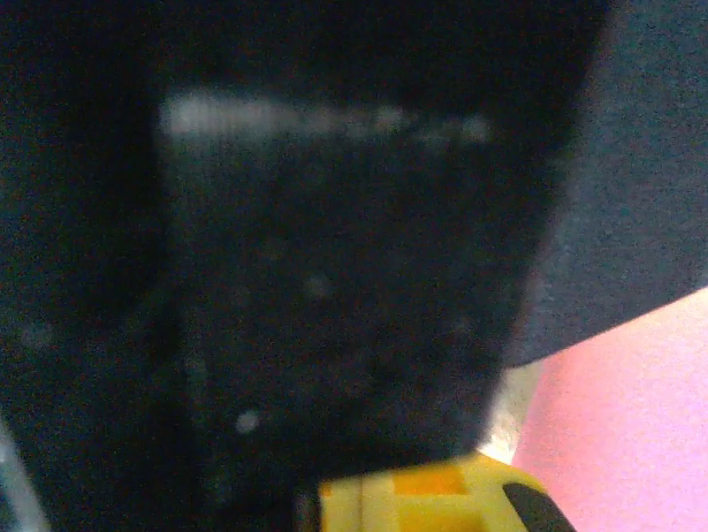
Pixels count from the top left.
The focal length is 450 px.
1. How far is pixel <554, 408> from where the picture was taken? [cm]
10.1 centimeters.
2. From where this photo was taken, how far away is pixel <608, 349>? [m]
0.094 meters.
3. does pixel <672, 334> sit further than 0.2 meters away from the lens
No.
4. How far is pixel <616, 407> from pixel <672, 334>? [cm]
1.9 centimeters.
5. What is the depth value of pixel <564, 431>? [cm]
9.9 centimeters.
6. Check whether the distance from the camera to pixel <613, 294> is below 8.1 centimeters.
Yes.
